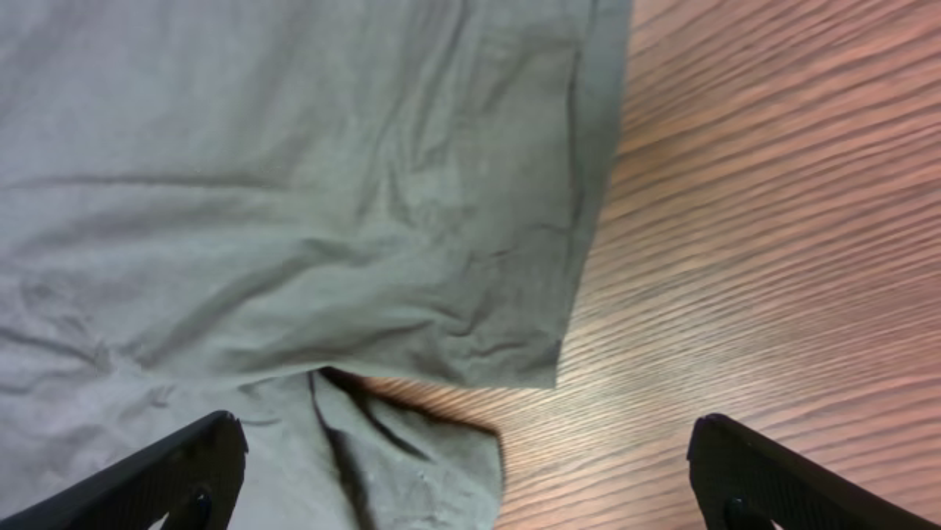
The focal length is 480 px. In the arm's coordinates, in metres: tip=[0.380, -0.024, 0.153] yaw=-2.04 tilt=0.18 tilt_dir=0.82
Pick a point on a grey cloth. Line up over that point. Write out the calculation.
Grey cloth: at (305, 170)
Where the gripper would land: (522, 217)
Error right in the picture ≈ -0.117 m
Error up in the picture ≈ 0.019 m
Picture right, in the arm's axes = (cos(yaw), sin(yaw)) = (cos(-2.04), sin(-2.04)) = (-0.452, -0.892)
Picture up, in the arm's axes = (-sin(yaw), cos(yaw)) = (0.892, -0.452)
Move = error right * picture right + error up * picture up = -0.117 * (-0.452, -0.892) + 0.019 * (0.892, -0.452) = (0.070, 0.096) m
New position = tip + move = (0.380, -0.024) + (0.070, 0.096) = (0.450, 0.072) m
Distance to move = sqrt(0.070^2 + 0.096^2) = 0.119 m
Lined up already (within 0.02 m)? 0.119 >= 0.02, so no
